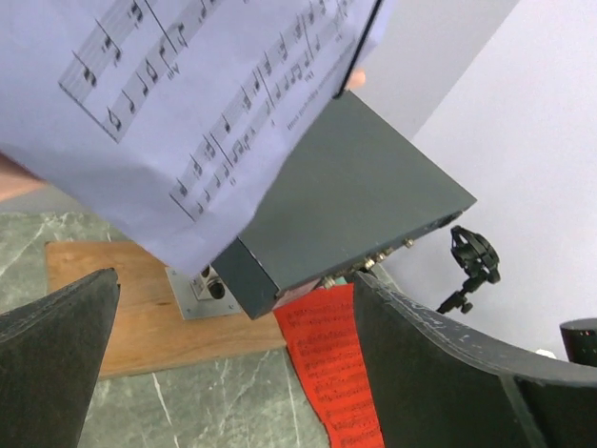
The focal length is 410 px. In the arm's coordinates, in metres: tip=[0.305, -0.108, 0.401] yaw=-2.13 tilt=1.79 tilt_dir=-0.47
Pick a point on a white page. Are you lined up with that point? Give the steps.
White page: pixel (225, 69)
Going straight down, the gripper lands: below the picture
Error right in the picture ≈ -0.029 m
Error up in the picture ≈ 0.026 m
Picture right, in the arm's axes = (cos(yaw), sin(yaw)) = (cos(-2.13), sin(-2.13)) = (-0.531, -0.848)
Picture up, in the arm's axes = (-sin(yaw), cos(yaw)) = (0.848, -0.531)
Move = error right × picture right + error up × picture up = -0.029 × (-0.531, -0.848) + 0.026 × (0.848, -0.531) = (0.037, 0.011) m
Goal = tip + move = (0.305, -0.108) + (0.037, 0.011) = (0.342, -0.097) m
Distance to move = √(0.037² + 0.011²) = 0.039 m
Lined up (within 0.02 m)? 0.039 ≥ 0.02, so no
